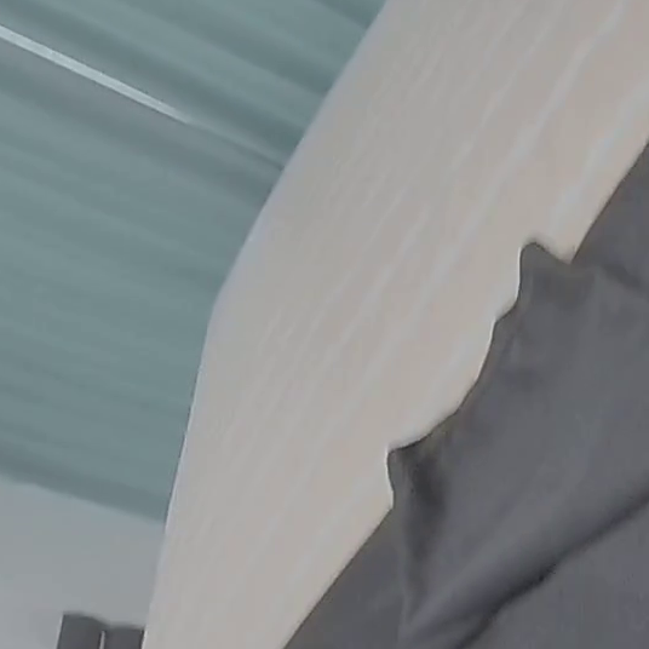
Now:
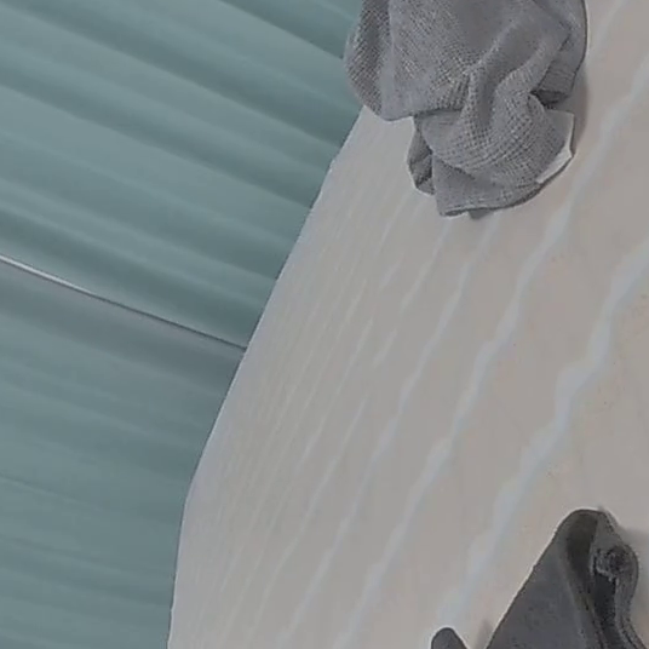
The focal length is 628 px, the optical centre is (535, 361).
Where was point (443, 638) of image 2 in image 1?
[531, 249]
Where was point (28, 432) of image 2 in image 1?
[65, 236]
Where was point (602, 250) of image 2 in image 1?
out of view
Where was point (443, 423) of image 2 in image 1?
[534, 115]
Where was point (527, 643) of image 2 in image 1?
[623, 226]
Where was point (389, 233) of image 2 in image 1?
[474, 4]
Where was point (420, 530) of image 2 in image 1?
[501, 205]
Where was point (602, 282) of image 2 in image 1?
out of view
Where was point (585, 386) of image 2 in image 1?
out of view
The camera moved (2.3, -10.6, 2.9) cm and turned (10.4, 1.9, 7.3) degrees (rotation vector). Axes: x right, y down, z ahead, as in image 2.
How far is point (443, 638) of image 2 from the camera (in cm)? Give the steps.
Match in image 1: (531, 249)
Lens distortion: too large to triangulate
Depth by eye ≈ 22.7 cm
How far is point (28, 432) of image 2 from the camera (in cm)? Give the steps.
Match in image 1: (65, 236)
Lens distortion: too large to triangulate
Depth by eye ≈ 147.8 cm
